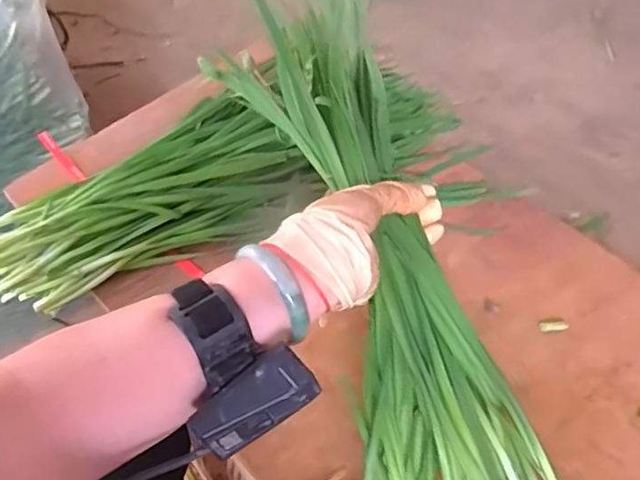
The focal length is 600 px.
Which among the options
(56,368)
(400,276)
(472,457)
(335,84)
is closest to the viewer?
(56,368)

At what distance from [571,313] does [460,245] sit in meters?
0.118

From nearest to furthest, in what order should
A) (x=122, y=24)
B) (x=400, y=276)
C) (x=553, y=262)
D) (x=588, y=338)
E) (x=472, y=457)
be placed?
(x=472, y=457) → (x=400, y=276) → (x=588, y=338) → (x=553, y=262) → (x=122, y=24)

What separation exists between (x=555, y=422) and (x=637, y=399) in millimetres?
74

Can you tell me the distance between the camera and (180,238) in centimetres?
59.0

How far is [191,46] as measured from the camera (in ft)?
4.941

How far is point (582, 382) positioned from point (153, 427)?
37.8 centimetres

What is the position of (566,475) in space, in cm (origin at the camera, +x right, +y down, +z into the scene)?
(19.2, 18.7, 48.3)

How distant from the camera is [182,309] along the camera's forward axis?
0.340 m

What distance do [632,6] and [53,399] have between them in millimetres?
1735

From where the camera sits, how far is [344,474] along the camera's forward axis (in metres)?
0.471

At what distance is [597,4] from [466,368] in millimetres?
1499

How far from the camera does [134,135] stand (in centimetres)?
76.0

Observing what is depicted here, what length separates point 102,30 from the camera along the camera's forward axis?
1.571m

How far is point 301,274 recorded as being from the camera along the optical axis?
0.371m

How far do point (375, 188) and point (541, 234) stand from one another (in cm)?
28.7

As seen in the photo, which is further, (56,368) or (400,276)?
(400,276)

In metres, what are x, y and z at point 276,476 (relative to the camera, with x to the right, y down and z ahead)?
(-0.036, 0.192, 0.472)

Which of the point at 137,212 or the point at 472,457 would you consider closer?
the point at 472,457

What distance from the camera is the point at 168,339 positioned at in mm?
331

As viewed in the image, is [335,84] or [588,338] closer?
[335,84]

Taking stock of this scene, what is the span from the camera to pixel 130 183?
0.574 m

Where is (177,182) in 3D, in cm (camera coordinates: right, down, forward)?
(-14.0, -5.5, 58.1)
